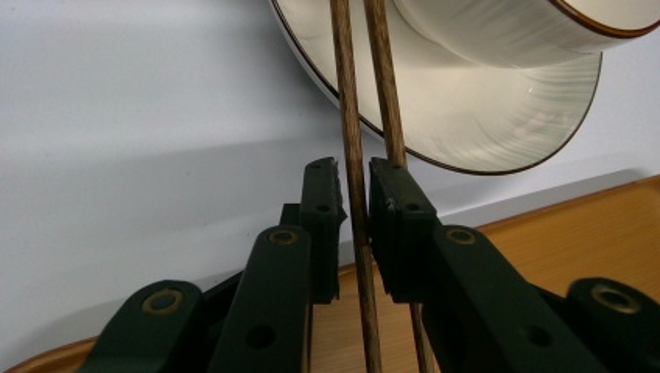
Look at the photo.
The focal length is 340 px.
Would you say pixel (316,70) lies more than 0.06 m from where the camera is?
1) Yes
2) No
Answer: 1) Yes
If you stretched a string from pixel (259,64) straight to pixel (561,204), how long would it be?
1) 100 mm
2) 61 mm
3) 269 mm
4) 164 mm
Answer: 4) 164 mm
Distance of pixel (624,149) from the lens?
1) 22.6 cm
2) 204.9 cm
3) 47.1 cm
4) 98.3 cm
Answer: 1) 22.6 cm
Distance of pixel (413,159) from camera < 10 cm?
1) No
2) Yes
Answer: 1) No
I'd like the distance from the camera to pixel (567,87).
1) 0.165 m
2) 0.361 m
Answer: 1) 0.165 m
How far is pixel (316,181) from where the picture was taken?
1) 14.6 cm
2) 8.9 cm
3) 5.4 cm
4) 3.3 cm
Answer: 2) 8.9 cm
